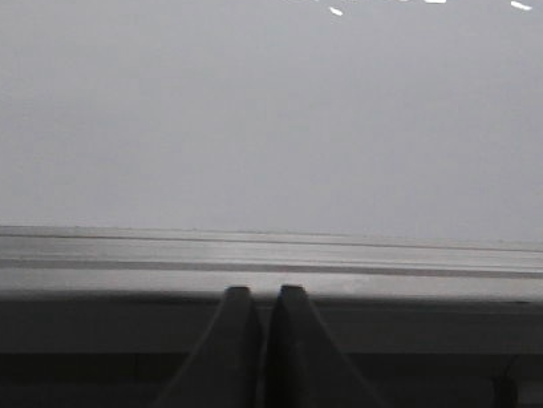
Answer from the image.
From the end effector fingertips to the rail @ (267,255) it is three inches.
